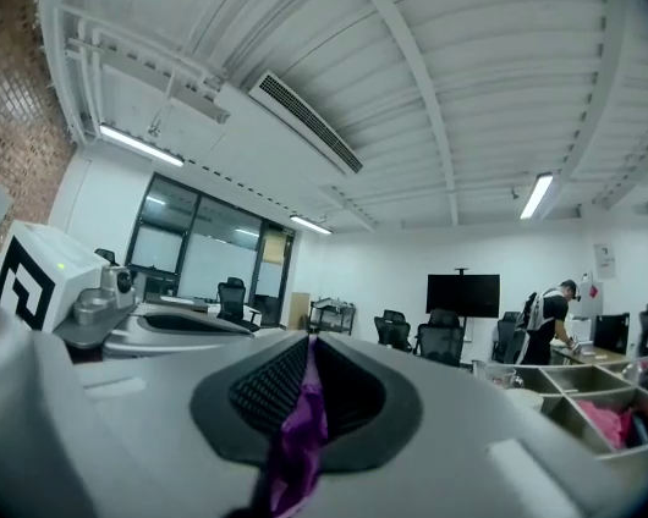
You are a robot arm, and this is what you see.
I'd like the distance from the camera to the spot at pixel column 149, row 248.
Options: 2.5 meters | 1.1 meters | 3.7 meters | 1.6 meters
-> 2.5 meters
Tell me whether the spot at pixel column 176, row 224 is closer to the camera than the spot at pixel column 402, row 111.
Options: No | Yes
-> No
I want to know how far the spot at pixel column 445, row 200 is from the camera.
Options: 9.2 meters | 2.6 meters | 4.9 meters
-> 2.6 meters
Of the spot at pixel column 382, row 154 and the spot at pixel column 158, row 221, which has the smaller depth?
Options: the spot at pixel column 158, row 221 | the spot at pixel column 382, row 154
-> the spot at pixel column 382, row 154
